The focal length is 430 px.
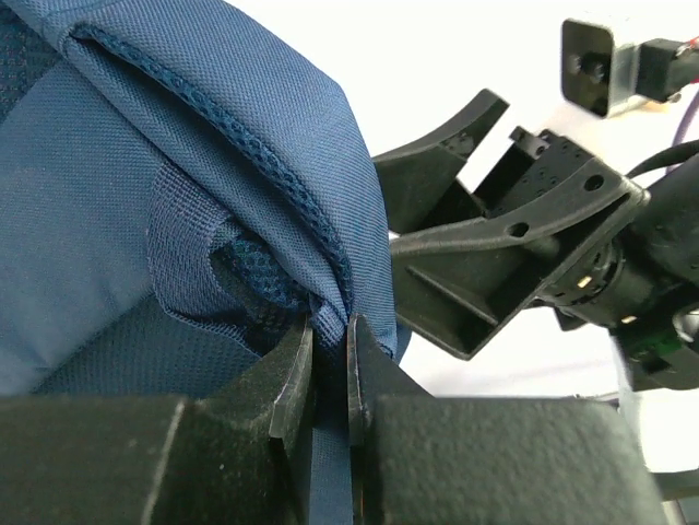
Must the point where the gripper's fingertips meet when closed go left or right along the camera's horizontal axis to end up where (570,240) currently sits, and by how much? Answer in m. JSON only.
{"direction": "right", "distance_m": 0.096}

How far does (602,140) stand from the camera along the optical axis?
55.0cm

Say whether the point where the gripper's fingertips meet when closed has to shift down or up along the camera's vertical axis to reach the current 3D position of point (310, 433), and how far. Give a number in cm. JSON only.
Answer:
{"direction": "down", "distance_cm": 2.7}

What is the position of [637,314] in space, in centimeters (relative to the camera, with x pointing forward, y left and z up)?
(25.6, -17.2, -2.8)

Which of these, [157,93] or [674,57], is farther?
[674,57]

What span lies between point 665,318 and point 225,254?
0.253 m

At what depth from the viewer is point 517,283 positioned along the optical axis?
0.621ft

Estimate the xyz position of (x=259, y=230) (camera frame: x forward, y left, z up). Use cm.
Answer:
(11.9, 2.6, 1.0)

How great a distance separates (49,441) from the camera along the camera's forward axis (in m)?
0.031

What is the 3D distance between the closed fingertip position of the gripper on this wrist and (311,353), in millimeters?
31

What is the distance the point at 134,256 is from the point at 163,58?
0.057 m

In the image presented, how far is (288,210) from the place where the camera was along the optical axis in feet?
0.401

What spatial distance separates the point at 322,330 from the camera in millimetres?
125

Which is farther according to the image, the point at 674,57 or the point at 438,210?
the point at 438,210

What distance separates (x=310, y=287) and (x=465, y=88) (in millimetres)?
544

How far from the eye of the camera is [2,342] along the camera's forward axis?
5.81 inches

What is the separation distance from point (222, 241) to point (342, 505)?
0.296 feet

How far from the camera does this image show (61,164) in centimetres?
12.7

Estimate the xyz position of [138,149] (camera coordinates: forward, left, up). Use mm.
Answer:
(121, 61, 34)

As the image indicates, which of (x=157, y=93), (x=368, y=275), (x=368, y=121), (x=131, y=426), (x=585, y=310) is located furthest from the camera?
(x=368, y=121)

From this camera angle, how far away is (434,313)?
202 mm

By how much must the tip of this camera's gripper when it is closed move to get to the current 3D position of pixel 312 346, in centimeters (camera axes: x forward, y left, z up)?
(-2.6, 0.5, -0.4)

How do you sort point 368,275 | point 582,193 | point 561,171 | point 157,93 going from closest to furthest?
point 157,93 < point 368,275 < point 582,193 < point 561,171

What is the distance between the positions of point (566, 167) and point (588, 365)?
2.487 feet

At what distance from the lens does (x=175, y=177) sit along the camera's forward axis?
12.0 centimetres

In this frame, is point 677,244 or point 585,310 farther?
point 585,310
